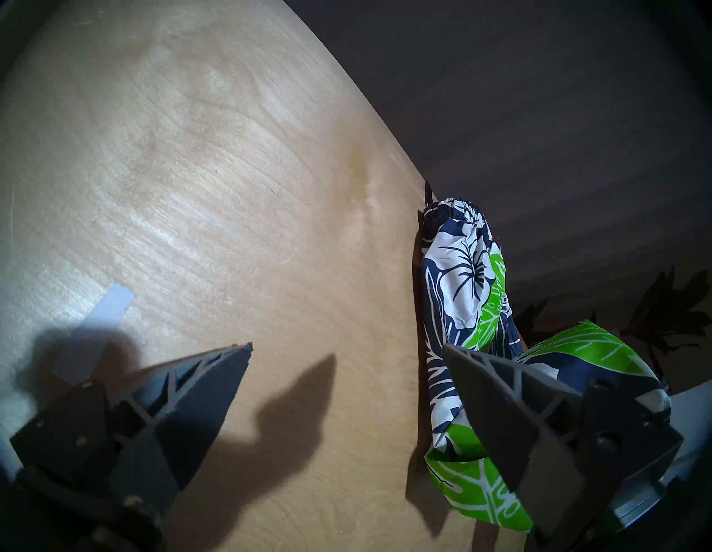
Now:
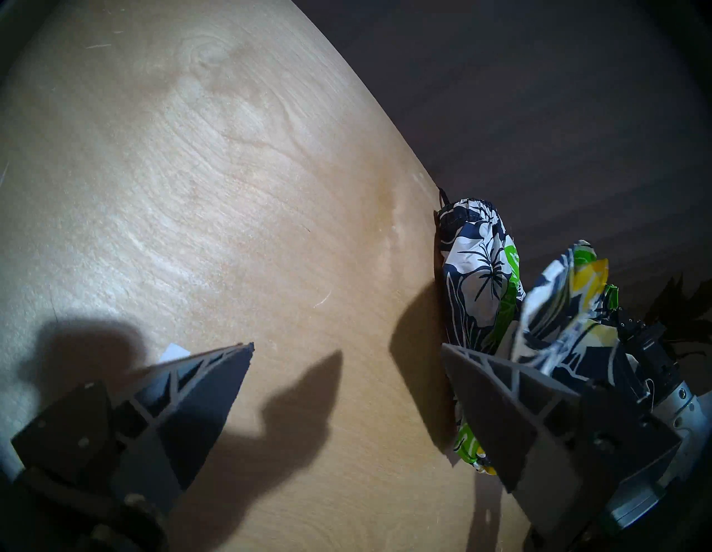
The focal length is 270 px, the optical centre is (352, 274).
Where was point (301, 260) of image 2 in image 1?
[262, 219]
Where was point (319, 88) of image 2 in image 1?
[292, 63]
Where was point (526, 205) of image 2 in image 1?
[513, 198]
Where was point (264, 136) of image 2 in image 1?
[229, 100]
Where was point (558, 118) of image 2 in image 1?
[543, 110]
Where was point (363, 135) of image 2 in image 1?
[336, 110]
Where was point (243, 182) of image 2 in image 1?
[203, 139]
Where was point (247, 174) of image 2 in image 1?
[209, 132]
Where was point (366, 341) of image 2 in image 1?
[334, 308]
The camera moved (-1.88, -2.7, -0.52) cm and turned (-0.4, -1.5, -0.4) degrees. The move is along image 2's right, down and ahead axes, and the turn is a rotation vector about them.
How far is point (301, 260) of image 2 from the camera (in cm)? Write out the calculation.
In image 1: (262, 219)
Lens distortion: small
Corrected for the turn = (262, 219) rotated by (0.4, 1.5, 0.4) degrees = (270, 217)
Parallax in y = 217 - 260 = -43 px
Pixels from centre = 217 - 274 = -57 px
Depth = (focal length · move down - pixels from centre · move ahead) / parallax = (270 · (-2.7) - (-57) · (-0.52)) / (-43) = (-729 - 29.64) / (-43) = -758.64 / (-43) = 17.6 cm
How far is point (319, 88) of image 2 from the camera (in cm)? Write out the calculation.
In image 1: (292, 63)
Lens distortion: too large to triangulate
Depth by eye ≈ 23.5 cm
